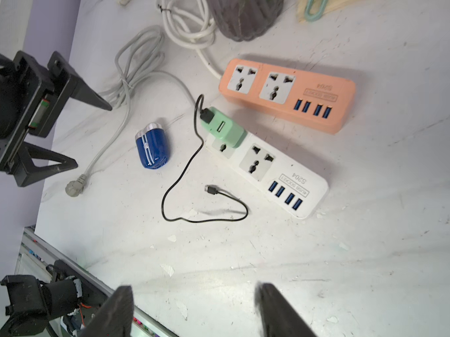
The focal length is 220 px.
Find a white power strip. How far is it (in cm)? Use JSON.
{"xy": [292, 186], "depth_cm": 25.0}
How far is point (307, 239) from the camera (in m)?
0.26
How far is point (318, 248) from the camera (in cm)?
25.4
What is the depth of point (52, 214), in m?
0.59
